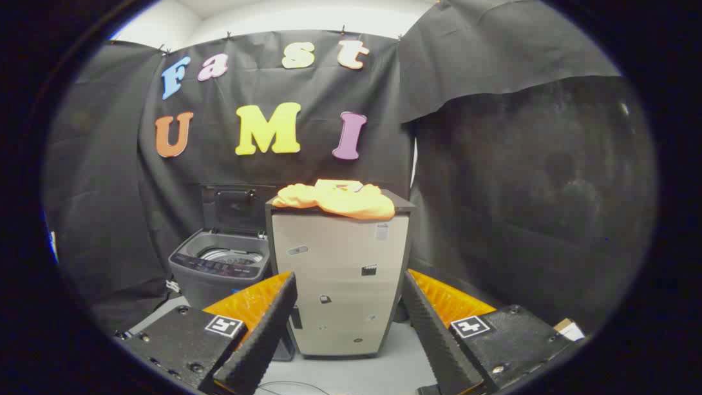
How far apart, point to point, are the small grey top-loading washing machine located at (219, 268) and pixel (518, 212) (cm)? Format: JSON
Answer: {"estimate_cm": 91.9}
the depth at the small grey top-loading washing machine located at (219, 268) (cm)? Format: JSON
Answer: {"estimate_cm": 52.4}
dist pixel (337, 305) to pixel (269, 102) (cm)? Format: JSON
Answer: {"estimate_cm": 112.4}
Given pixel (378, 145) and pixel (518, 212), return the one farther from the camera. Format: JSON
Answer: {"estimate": "pixel (378, 145)"}
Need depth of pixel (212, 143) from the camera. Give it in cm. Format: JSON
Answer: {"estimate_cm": 94.6}
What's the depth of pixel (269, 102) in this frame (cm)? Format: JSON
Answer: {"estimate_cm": 95.1}
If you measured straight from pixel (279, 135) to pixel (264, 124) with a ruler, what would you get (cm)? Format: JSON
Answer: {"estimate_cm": 11.7}
